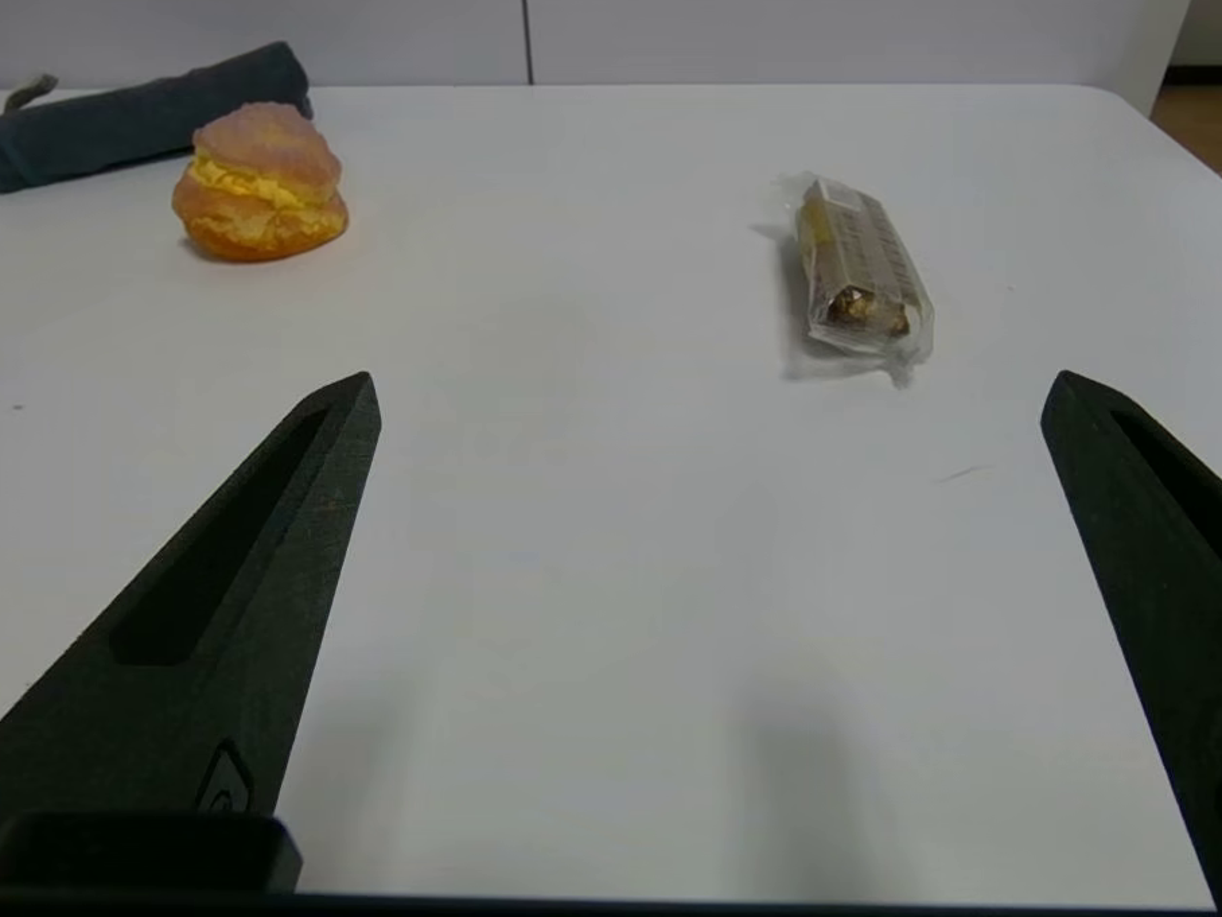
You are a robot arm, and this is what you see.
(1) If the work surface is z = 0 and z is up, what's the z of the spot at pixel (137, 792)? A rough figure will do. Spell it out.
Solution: Thirteen centimetres
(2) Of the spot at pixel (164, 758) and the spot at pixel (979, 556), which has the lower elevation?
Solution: The spot at pixel (979, 556)
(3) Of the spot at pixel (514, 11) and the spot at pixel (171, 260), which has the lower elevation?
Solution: The spot at pixel (171, 260)
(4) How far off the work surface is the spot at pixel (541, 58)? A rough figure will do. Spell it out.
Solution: Two centimetres
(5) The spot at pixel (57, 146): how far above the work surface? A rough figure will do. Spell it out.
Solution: Two centimetres
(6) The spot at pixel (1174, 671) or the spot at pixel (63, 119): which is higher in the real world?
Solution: The spot at pixel (1174, 671)
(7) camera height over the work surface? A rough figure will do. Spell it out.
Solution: Nineteen centimetres
